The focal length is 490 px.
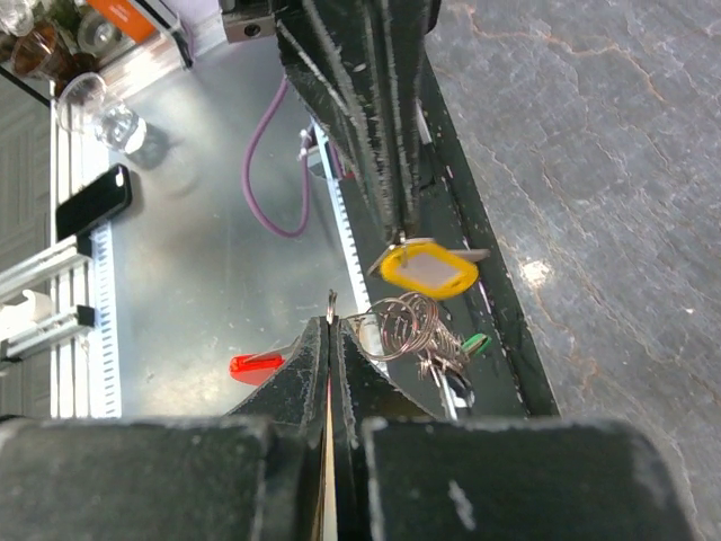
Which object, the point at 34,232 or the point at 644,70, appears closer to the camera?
the point at 644,70

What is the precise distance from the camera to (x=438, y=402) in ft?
1.510

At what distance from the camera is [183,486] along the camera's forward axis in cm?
3.1

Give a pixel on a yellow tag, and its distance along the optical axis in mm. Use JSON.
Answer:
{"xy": [427, 271], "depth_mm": 166}

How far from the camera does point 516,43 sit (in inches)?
21.02

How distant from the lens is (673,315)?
0.416 meters

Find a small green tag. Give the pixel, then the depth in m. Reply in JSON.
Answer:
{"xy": [475, 343], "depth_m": 0.462}

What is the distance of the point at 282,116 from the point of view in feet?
2.046

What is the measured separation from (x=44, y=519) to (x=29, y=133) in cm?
280.5

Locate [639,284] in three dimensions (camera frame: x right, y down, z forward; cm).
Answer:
(24.1, 1.2, 43.1)

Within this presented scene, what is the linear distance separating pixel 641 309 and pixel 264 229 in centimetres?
40.1

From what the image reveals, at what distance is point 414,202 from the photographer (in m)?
0.147

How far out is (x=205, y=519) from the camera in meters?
0.030

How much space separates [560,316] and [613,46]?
278 millimetres

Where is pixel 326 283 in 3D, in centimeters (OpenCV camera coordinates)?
(-3.9, 1.4, 53.7)

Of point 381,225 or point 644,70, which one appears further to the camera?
point 644,70

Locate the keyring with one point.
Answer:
(404, 326)

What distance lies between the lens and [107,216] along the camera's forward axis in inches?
26.91

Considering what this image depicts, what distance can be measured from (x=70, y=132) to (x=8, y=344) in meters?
0.350

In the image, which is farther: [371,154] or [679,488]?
[679,488]
